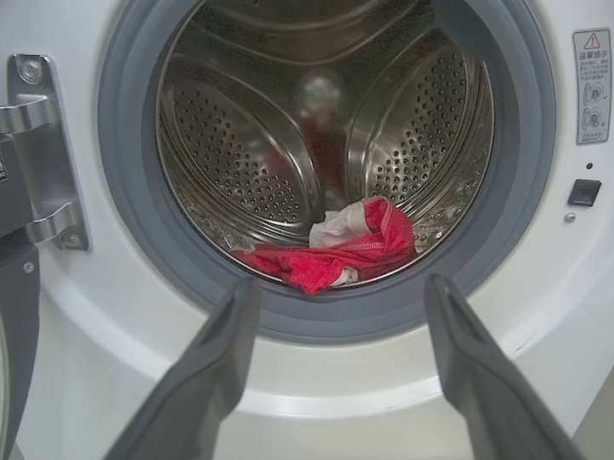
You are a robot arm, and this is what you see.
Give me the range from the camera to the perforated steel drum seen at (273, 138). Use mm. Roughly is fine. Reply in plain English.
Relative to the camera, the perforated steel drum seen at (273, 138) sits at a depth of 688 millimetres.
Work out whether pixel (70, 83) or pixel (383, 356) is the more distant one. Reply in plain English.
Given pixel (70, 83) and pixel (383, 356), the farther one from the lens is pixel (383, 356).
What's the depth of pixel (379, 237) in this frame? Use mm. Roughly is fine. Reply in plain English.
Pixel (379, 237) is at a depth of 466 millimetres.
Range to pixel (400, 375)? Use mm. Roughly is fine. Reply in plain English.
The scene depth at pixel (400, 375) is 433 millimetres.
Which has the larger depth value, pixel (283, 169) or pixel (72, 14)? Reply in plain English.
Given pixel (283, 169) and pixel (72, 14), the farther one from the lens is pixel (283, 169).
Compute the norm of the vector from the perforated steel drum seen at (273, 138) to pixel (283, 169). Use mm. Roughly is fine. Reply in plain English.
The distance separating the perforated steel drum seen at (273, 138) and pixel (283, 169) is roughly 51 millimetres.
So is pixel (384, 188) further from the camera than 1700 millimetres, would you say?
no
